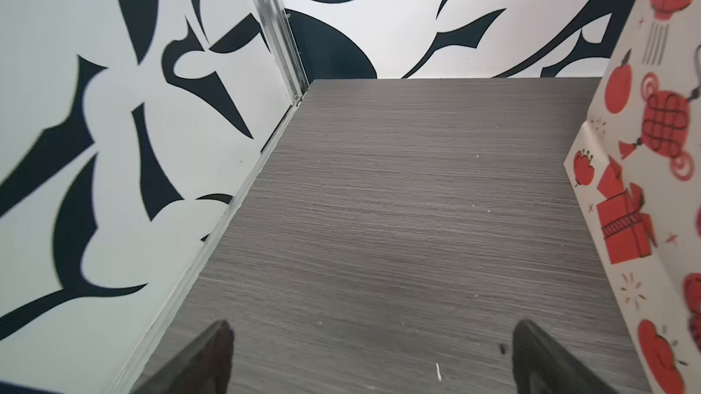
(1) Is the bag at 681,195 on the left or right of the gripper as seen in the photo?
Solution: The answer is right.
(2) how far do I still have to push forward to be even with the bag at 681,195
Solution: About 7 cm along the axis.
